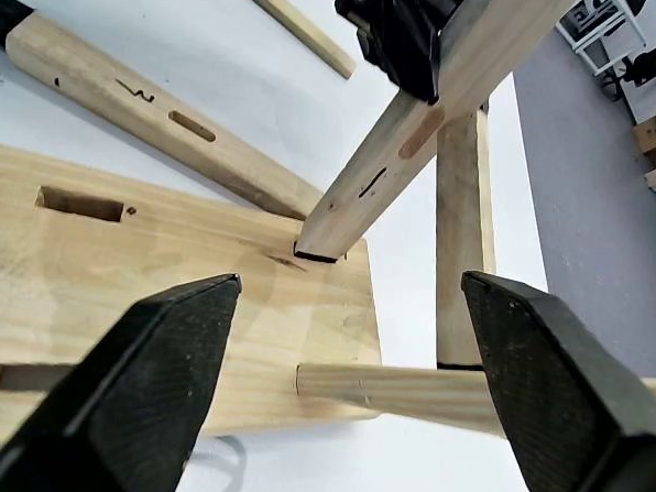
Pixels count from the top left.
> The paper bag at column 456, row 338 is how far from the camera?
not in frame
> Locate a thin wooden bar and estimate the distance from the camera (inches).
column 299, row 26, 15.3in
